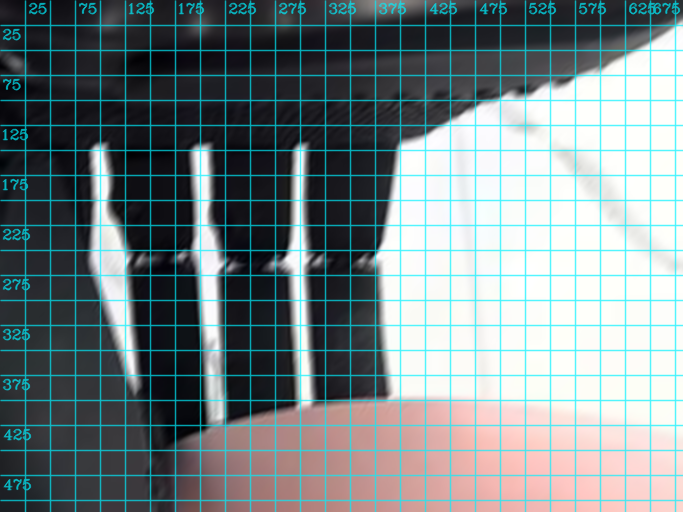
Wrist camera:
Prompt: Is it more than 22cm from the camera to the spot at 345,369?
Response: No.

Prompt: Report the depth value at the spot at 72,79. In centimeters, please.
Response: 5.7cm.

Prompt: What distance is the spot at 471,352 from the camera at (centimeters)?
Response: 49.5cm.

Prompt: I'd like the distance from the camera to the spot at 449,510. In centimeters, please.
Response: 10.4cm.

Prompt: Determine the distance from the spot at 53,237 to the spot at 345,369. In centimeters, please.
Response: 7.1cm.

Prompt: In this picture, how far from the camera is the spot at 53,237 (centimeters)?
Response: 6.2cm.

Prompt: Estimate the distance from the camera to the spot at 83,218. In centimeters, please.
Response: 9.6cm.

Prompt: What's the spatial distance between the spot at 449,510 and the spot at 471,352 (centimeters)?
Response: 39.9cm.

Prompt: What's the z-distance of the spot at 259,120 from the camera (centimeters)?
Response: 8.6cm.

